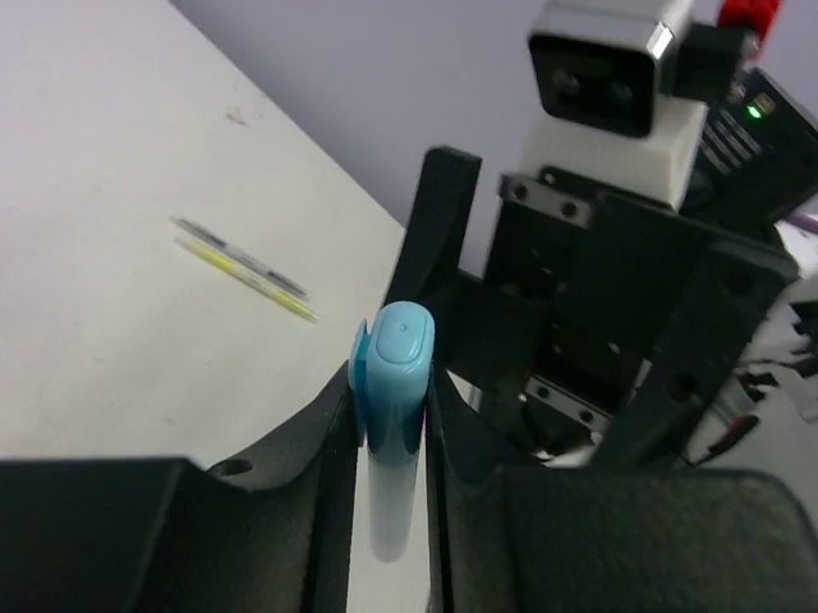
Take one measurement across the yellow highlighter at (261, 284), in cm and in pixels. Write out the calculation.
Real span ≈ 14.6 cm
Edge pixels: (179, 237), (318, 318)
Span in pixels = √((318 - 179)² + (318 - 237)²) = 161 px
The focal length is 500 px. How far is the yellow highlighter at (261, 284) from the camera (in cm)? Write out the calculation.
Depth = focal length · real span / span in pixels = 500 · 14.6 / 161 = 45.3 cm
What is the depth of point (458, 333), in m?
0.218
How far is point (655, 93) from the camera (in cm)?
14.4
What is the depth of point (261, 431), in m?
0.397
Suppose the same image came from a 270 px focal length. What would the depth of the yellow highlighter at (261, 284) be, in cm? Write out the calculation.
Depth = focal length · real span / span in pixels = 270 · 14.6 / 161 = 24.5 cm
